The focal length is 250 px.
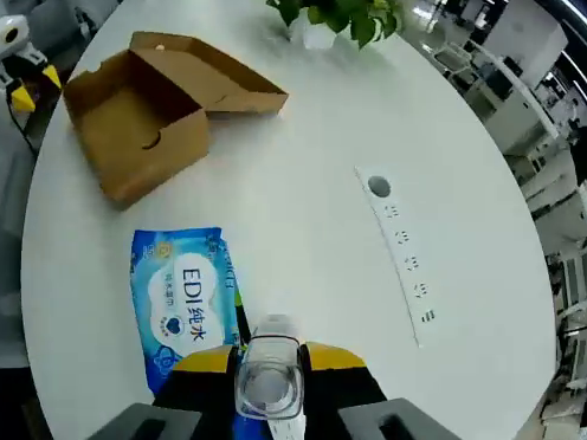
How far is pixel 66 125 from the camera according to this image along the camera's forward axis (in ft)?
1.056

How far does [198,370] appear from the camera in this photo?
0.242 ft

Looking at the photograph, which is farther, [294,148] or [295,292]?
[294,148]

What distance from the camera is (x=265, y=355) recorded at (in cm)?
9.8

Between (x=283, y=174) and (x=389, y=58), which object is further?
(x=389, y=58)

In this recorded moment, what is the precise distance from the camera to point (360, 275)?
1.032ft

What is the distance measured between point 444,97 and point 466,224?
1.475ft

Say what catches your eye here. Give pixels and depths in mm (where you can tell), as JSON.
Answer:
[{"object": "wipes pack", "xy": [185, 299], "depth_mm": 220}, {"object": "clear bottle", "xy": [269, 386]}, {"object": "box", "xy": [156, 105], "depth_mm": 364}, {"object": "white power strip", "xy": [399, 243], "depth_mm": 346}]

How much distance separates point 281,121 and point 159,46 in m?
0.311

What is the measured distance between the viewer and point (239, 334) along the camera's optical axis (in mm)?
248

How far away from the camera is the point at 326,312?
0.939 ft

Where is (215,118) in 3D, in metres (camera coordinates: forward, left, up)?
(0.376, 0.124, 0.170)

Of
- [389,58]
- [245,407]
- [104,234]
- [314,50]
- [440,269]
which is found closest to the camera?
[245,407]

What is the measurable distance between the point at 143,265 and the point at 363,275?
26.6 cm

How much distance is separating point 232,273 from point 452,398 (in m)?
0.400

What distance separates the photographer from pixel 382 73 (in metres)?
0.555

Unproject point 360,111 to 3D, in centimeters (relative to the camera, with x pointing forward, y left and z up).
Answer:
(45.2, -13.6, 21.5)

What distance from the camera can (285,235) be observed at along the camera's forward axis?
0.316 m
